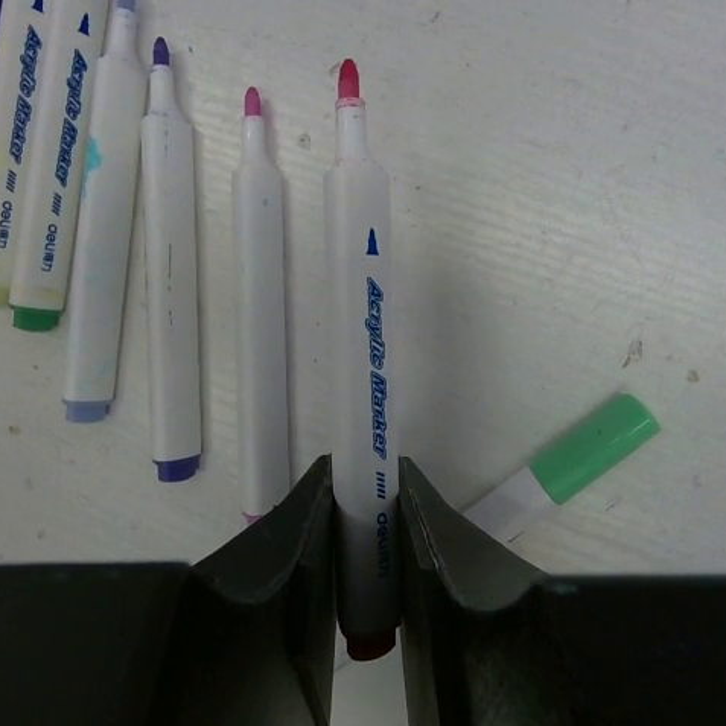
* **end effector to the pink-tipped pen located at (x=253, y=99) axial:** 2.5 inches.
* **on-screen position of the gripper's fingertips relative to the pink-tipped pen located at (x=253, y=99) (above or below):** Below.
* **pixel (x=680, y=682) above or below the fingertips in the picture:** Below.
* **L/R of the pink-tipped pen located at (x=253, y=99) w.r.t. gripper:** Left.
